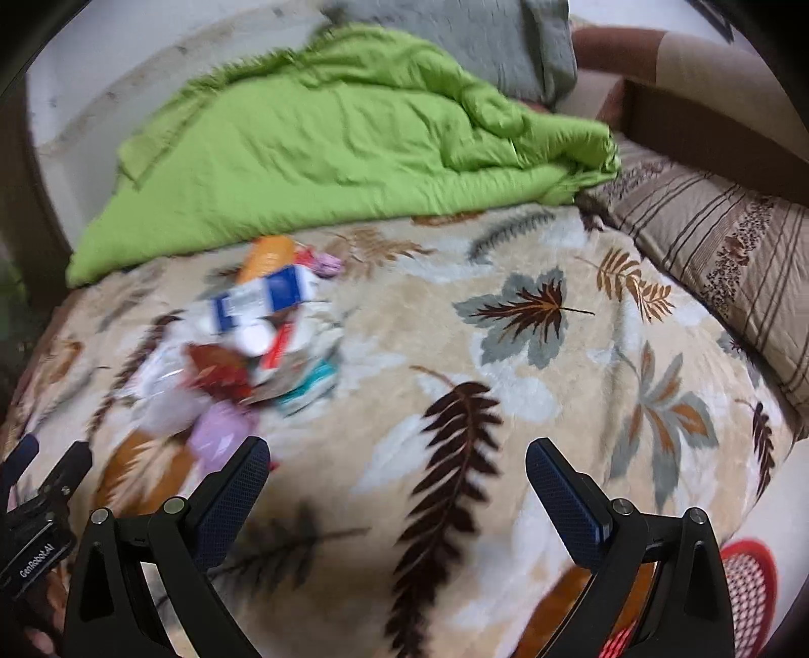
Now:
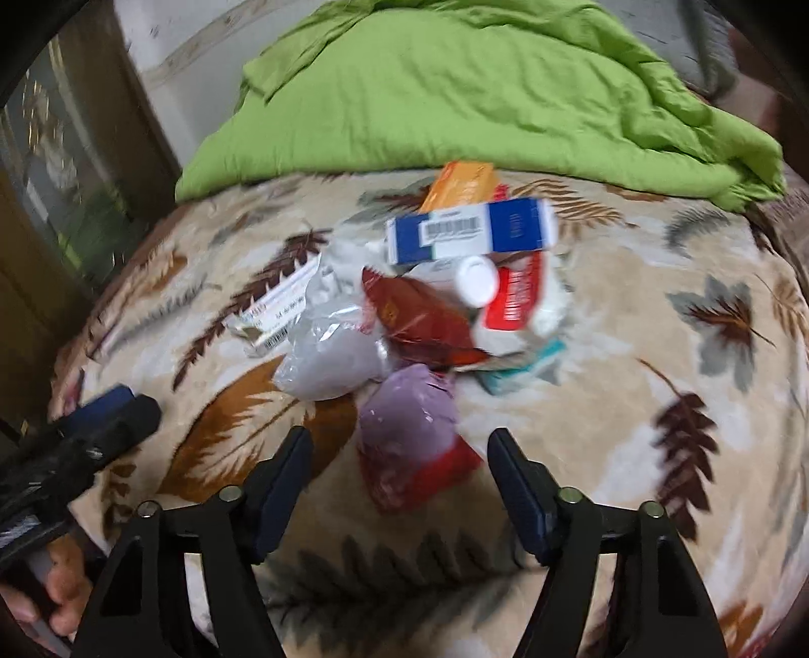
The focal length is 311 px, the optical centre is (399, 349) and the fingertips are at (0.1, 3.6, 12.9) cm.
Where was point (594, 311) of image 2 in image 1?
[370, 337]
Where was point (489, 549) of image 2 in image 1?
[289, 527]
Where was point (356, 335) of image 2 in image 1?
[180, 389]
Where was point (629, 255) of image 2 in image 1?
[412, 281]
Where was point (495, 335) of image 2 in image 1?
[265, 374]
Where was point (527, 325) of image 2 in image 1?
[278, 363]
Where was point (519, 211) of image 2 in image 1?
[286, 278]
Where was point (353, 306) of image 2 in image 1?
[178, 369]
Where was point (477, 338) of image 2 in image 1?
[256, 378]
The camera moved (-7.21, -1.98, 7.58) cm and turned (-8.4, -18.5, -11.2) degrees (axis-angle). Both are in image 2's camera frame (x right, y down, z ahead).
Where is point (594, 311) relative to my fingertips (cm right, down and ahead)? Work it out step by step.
Same point in image 1: (370, 337)
Lens distortion: too large to triangulate
Depth ≈ 19.4 cm
Right of the camera ≈ 14.3 cm
Down from the camera ≈ -2.8 cm
Offset = (right, down, depth) - fingertips = (14.3, -2.8, 19.4) - (0.1, 3.6, 12.9) = (14.2, -6.4, 6.5) cm
Is that point where the fingertips would close? no
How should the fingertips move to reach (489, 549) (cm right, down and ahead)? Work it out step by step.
Same point in image 1: (289, 527)
Lens distortion: too large to triangulate
Depth ≈ 12.2 cm
Right of the camera ≈ 4.3 cm
Down from the camera ≈ 9.6 cm
Offset = (right, down, depth) - fingertips = (4.3, 9.6, 12.2) - (0.1, 3.6, 12.9) = (4.2, 6.0, -0.7) cm
Is that point where the fingertips would close? no
